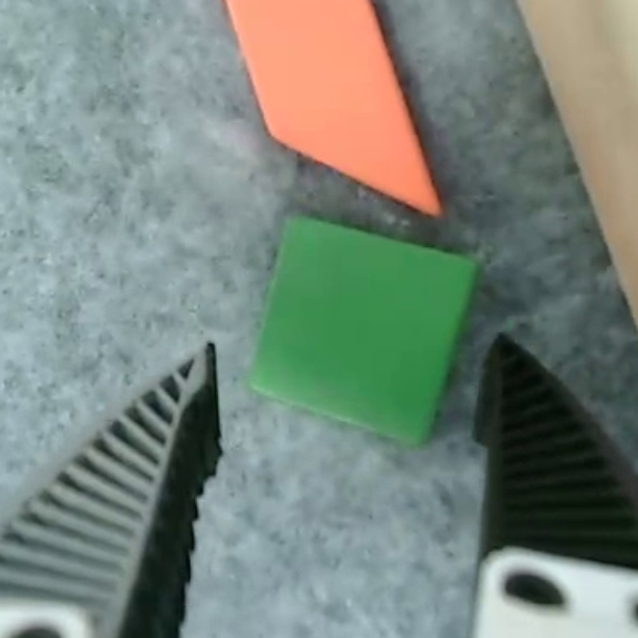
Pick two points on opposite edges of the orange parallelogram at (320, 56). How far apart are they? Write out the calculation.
Physical span ≈ 2.5 cm
Endpoints: (252, 80), (383, 35)
Span in pixels = √((383 − 252)² + (80 − 35)²) = 139 px
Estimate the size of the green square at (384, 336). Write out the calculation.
Physical span ≈ 3.5 cm
Endpoints: (267, 307), (452, 354)
Span in pixels = √((452 − 267)² + (354 − 307)²) = 191 px
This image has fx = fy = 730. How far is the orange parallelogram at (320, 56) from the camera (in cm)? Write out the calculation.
Depth = focal length × physical span / span in pixels = 730 × 2.5 / 139 = 13.1 cm
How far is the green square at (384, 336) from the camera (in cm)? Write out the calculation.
Depth = focal length × physical span / span in pixels = 730 × 3.5 / 191 = 13.4 cm
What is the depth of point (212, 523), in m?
0.153
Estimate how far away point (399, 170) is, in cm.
13.2
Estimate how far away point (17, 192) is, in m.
0.160
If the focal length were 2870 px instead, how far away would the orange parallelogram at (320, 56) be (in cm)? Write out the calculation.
Depth = focal length × physical span / span in pixels = 2870 × 2.5 / 139 = 51.6 cm
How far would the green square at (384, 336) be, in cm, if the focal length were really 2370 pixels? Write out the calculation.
Depth = focal length × physical span / span in pixels = 2370 × 3.5 / 191 = 43.4 cm
